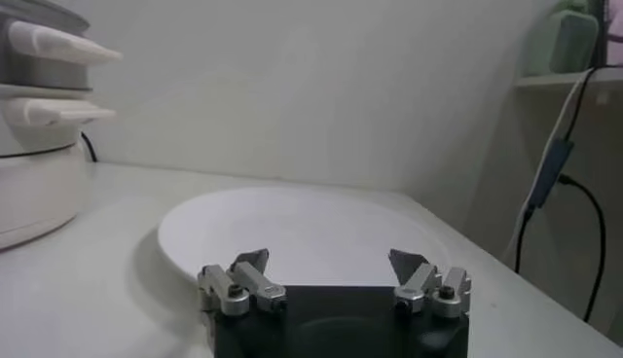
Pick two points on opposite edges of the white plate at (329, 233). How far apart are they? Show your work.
Real span ≈ 30.9 cm
Opposite edges: (159, 231), (438, 241)
Span in pixels = √((438 − 159)² + (241 − 231)²) = 279 px
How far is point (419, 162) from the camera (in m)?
0.705
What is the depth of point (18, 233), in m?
0.288
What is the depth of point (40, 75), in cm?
27.6
